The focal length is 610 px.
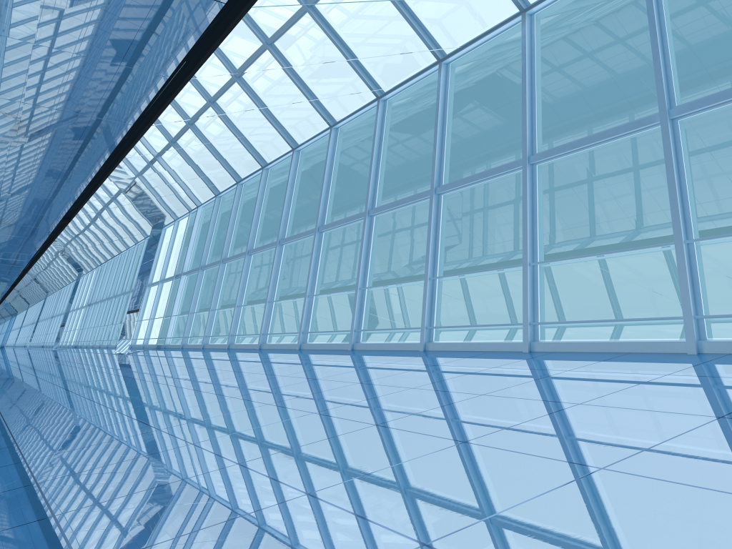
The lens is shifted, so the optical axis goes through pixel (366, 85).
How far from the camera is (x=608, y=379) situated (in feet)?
15.4

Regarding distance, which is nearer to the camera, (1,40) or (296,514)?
(296,514)

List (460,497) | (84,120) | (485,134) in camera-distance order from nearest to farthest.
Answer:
(460,497)
(84,120)
(485,134)

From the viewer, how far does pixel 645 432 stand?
3186 mm

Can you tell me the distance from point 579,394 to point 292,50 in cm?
472

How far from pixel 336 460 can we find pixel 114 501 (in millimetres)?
1218

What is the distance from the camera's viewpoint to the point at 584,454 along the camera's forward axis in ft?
9.76

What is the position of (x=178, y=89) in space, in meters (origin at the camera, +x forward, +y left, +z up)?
(7.72, 2.39, -0.05)

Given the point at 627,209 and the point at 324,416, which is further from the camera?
the point at 627,209

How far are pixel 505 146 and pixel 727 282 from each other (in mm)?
23337

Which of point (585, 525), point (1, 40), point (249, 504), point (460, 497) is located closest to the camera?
point (585, 525)

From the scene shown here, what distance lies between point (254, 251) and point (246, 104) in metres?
7.33

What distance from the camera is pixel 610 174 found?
5500cm

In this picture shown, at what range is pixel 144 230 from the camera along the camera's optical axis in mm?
24056

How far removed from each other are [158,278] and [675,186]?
18544 mm

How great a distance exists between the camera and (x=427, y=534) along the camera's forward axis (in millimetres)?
2288

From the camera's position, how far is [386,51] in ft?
28.9

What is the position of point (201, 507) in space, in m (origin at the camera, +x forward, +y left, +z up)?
(2.97, 0.81, -2.07)

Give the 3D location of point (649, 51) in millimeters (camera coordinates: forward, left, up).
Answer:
(59181, -27715, 3402)

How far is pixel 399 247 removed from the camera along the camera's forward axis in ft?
134

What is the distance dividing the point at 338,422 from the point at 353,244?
3445 centimetres

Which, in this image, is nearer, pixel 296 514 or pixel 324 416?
pixel 296 514

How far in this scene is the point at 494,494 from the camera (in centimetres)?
261
